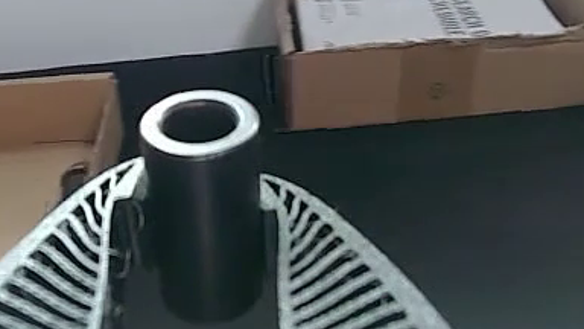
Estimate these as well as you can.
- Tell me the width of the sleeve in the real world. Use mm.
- 22 mm.
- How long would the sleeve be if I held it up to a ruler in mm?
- 42 mm.
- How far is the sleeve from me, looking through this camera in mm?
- 115 mm.
